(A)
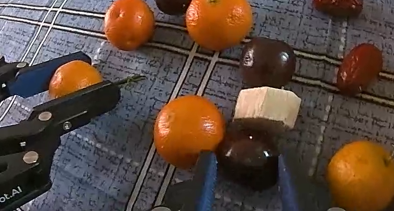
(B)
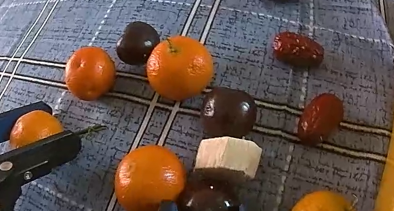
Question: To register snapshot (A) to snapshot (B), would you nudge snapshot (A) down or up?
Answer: down

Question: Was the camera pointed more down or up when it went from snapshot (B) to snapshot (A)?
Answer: down

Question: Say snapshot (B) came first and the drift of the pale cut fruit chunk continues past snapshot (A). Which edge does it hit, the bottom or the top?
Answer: the top

